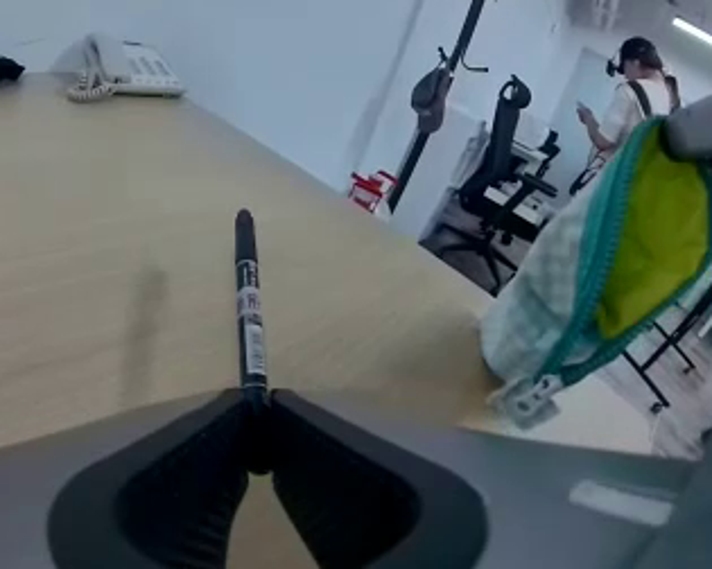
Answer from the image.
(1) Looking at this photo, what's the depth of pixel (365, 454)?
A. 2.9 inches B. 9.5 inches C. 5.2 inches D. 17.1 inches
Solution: A
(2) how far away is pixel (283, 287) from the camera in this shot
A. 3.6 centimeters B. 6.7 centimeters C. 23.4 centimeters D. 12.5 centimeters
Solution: C
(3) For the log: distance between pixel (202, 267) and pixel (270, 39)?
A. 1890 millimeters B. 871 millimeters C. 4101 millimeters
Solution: B
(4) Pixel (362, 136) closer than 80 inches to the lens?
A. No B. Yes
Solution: B
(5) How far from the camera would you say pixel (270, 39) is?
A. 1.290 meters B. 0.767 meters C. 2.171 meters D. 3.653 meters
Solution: B
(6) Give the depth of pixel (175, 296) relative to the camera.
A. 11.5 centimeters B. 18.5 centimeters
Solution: B
